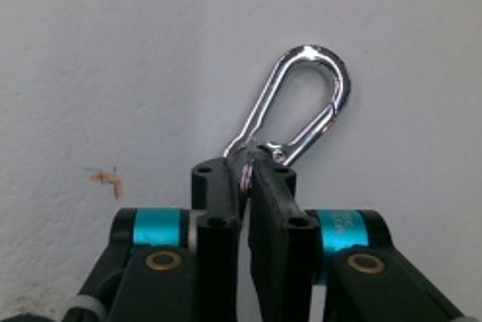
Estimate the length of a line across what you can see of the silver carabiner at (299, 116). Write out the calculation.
Physical span ≈ 2.1 cm
Opposite edges: (262, 94), (323, 131)
Span in the image = √((323 − 262)² + (131 − 94)²) = 71 px
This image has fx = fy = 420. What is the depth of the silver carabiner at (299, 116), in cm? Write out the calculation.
Depth = focal length × physical span / span in the image = 420 × 2.1 / 71 = 12.4 cm
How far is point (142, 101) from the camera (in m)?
0.126
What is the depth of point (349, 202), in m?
0.127
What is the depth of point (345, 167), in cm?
12.7
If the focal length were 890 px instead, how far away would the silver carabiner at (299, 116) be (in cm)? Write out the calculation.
Depth = focal length × physical span / span in the image = 890 × 2.1 / 71 = 26.3 cm
